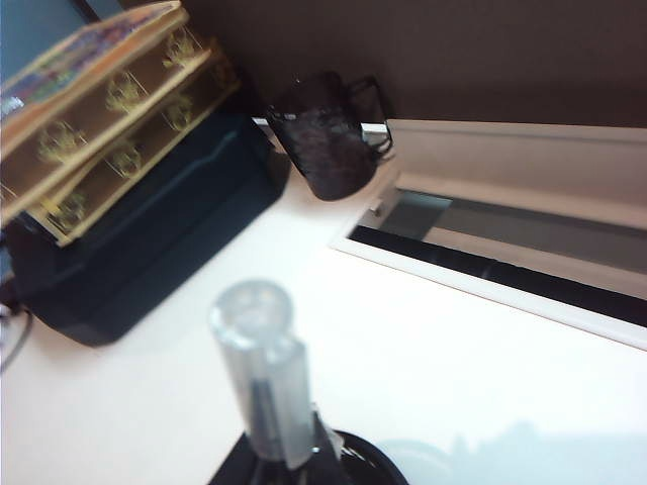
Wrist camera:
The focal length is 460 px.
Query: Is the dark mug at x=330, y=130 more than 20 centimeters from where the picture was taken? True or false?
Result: True.
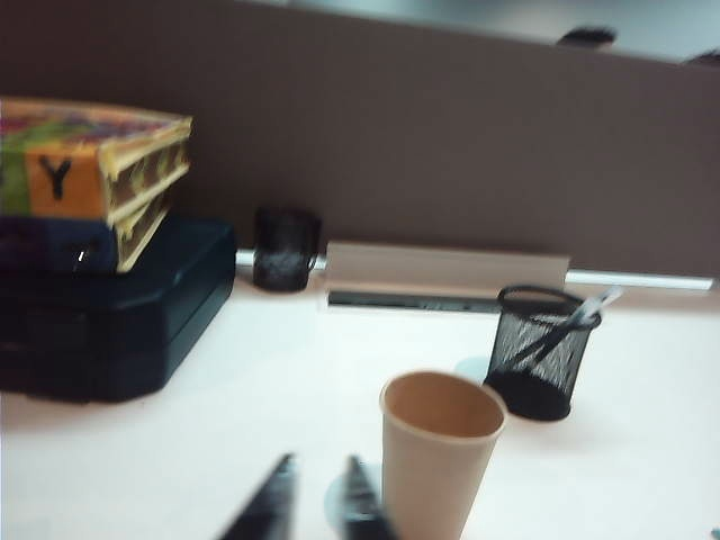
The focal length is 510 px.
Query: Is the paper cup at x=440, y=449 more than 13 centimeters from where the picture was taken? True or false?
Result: True.
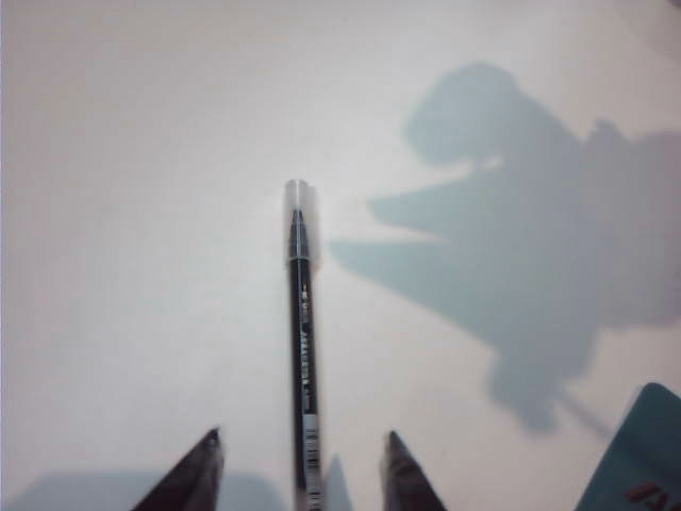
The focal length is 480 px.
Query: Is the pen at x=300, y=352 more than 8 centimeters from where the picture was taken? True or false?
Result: True.
